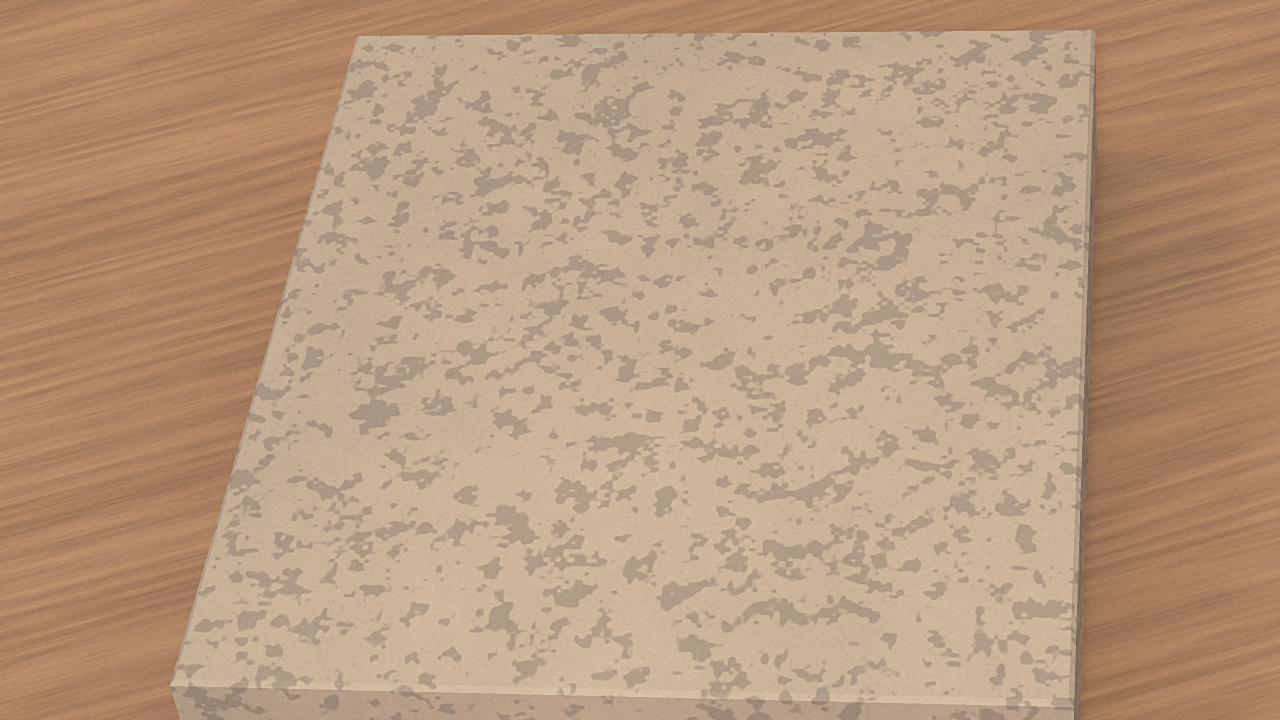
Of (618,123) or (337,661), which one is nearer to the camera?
(337,661)

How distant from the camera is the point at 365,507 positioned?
54.4 centimetres

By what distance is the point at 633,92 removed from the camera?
616mm

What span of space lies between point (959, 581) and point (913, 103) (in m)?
0.12

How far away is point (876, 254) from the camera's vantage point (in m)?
0.58

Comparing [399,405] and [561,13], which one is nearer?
[399,405]

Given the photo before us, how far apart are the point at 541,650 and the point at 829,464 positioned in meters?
0.06

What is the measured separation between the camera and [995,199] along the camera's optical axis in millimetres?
584

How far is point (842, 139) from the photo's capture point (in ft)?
1.97

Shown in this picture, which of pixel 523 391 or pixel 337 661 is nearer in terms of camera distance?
pixel 337 661

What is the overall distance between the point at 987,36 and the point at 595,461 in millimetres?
127

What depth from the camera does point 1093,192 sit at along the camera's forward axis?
61.0cm

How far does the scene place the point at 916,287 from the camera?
56.9cm

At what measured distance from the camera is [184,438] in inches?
23.81

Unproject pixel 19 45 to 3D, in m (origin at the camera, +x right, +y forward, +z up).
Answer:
(-0.131, 0.697, 0.066)

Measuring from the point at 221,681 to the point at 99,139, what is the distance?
0.18 metres

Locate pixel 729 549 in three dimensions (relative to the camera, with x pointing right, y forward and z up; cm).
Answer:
(1.4, 52.9, -3.0)
